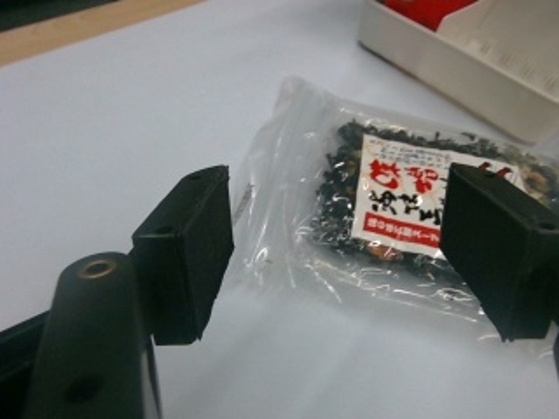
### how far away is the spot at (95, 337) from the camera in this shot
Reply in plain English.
The depth at the spot at (95, 337) is 5.9 centimeters.

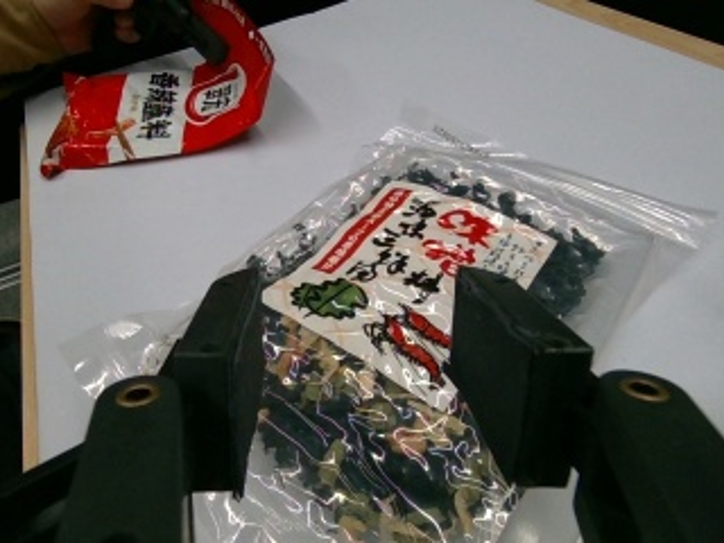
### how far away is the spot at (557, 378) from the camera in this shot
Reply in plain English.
The depth at the spot at (557, 378) is 7.5 centimeters.

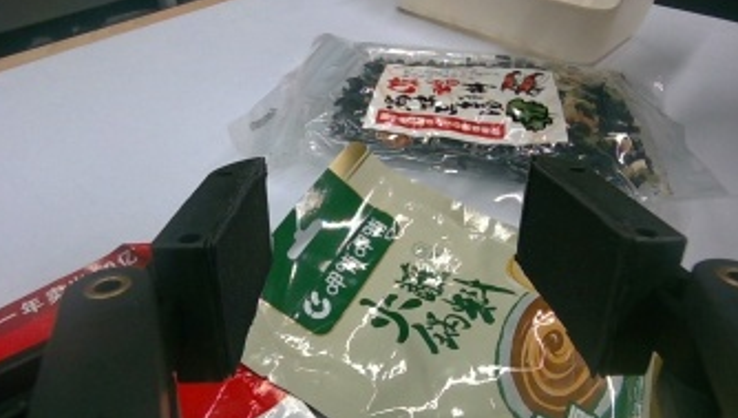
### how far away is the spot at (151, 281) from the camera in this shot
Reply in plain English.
The depth at the spot at (151, 281) is 7.6 centimeters.

